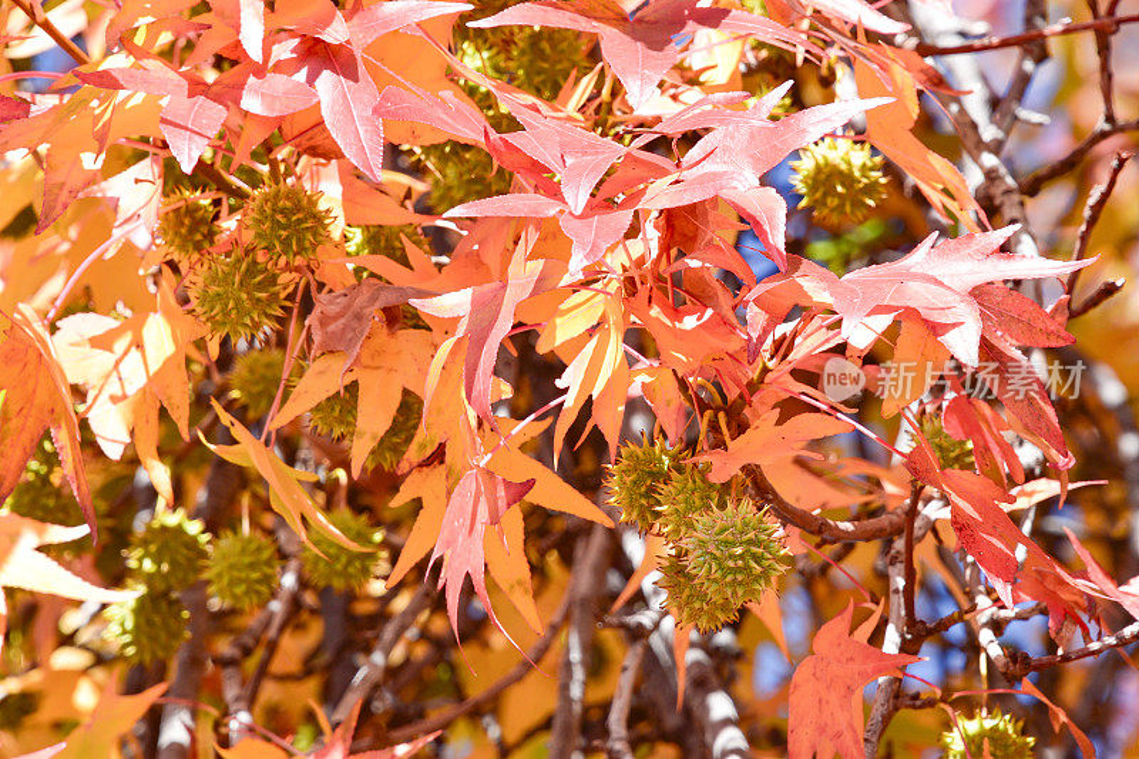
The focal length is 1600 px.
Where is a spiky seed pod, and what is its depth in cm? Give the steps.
Pixel: (733, 553)
Edges: (692, 529), (778, 577)
Span in pixels = sqrt((778 - 692)**2 + (577 - 529)**2) = 98 px
True span ~ 2.6 cm
Distance from the camera = focal length * true span / span in pixels = 1600 * 2.6 / 98 = 42.4 cm
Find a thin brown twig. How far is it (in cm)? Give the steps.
Pixel: (578, 641)
Edges: (561, 755), (595, 524)
Span in pixels = sqrt((595 - 561)**2 + (755 - 524)**2) = 233 px
True span ~ 8.3 cm
Distance from the camera = focal length * true span / span in pixels = 1600 * 8.3 / 233 = 57.0 cm
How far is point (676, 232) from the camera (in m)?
0.406
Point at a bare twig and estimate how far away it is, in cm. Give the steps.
Pixel: (897, 617)
Edges: (877, 754), (917, 483)
Span in pixels = sqrt((917 - 877)**2 + (754 - 483)**2) = 274 px
True span ~ 8.0 cm
Distance from the camera = focal length * true span / span in pixels = 1600 * 8.0 / 274 = 46.7 cm
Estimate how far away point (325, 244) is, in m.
0.468
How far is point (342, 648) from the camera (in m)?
0.704
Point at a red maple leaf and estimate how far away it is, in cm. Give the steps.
Pixel: (470, 534)
Edges: (452, 627), (489, 470)
Span in pixels = sqrt((489 - 452)**2 + (627 - 470)**2) = 161 px
True span ~ 4.1 cm
Distance from the camera = focal length * true span / span in pixels = 1600 * 4.1 / 161 = 40.7 cm
